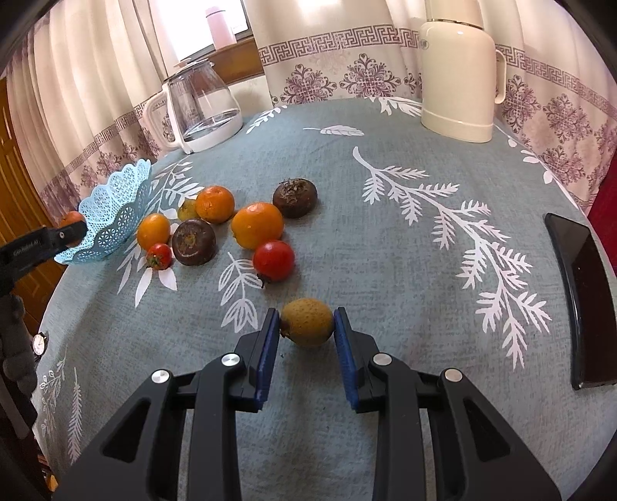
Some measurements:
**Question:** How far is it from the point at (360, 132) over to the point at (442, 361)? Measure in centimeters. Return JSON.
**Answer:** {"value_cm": 30.3}

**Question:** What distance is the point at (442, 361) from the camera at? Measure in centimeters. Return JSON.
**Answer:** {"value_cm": 10.5}

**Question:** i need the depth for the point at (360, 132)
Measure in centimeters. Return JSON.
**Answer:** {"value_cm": 30.0}

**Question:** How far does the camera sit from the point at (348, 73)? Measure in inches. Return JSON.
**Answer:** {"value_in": 17.3}

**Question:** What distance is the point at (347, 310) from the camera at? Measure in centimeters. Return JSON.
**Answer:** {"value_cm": 14.1}

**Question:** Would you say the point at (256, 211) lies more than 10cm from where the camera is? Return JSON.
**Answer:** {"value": true}

